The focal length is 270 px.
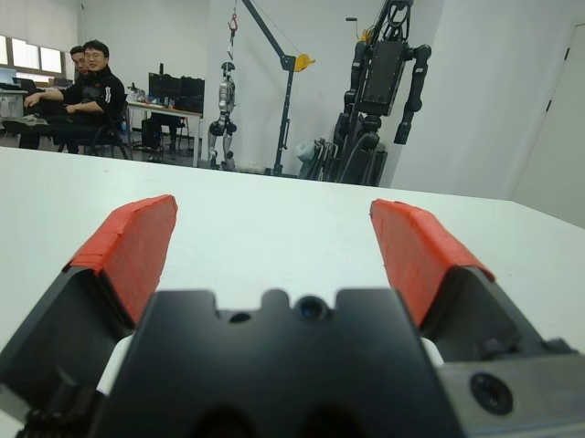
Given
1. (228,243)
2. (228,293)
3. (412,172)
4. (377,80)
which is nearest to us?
(228,293)

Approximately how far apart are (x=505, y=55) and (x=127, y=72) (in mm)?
3745

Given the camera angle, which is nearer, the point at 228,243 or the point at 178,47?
the point at 228,243

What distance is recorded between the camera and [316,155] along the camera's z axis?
9.557ft

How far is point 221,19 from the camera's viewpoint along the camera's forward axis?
99.33 inches

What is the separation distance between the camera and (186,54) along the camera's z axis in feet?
10.69

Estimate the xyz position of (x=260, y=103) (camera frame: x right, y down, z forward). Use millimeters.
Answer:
(-155, -1304, 2828)

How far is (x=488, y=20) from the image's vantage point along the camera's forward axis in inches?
66.38

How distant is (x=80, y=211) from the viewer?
1.113ft

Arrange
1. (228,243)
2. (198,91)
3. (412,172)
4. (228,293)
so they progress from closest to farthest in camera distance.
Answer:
1. (228,293)
2. (228,243)
3. (412,172)
4. (198,91)

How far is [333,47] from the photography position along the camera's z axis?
2.68m

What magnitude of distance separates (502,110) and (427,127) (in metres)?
0.48

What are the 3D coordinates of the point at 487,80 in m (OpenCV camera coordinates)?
(1.413, -0.995, 1.796)

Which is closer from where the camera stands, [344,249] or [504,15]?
[344,249]

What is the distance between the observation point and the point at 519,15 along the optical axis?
5.374 ft

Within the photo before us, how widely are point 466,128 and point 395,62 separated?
836 millimetres

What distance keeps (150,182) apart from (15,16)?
14.839 feet

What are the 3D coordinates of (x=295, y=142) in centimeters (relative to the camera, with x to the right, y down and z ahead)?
(22.6, -95.8, 301.5)

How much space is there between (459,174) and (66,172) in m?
2.32

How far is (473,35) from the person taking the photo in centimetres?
173.0

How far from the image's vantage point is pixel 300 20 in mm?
2611

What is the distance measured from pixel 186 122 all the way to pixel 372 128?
2.24 metres

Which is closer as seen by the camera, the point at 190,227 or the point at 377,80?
the point at 190,227
